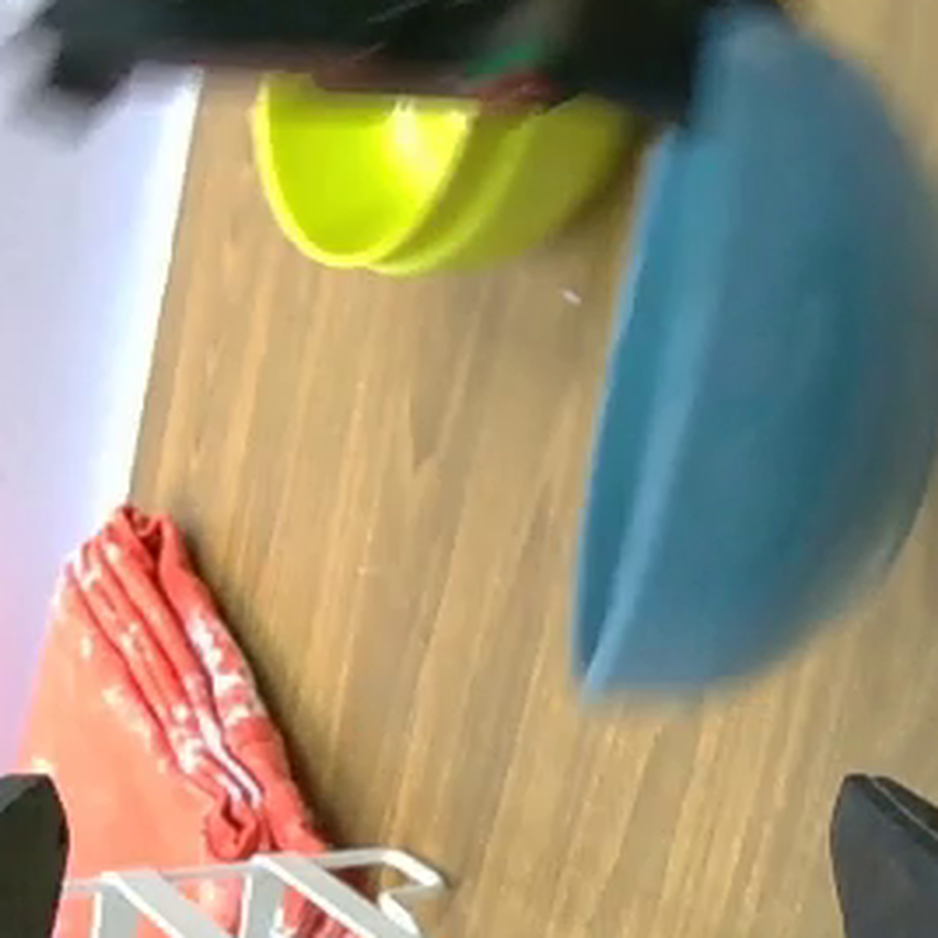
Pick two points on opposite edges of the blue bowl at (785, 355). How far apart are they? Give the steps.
Real size ≈ 9.4 cm
Edges: (722, 681), (840, 62)
Size in pixels = √((840 - 722)² + (681 - 62)²) = 630 px
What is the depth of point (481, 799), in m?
0.45
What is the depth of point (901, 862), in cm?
12.5
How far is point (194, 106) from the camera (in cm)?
63.1
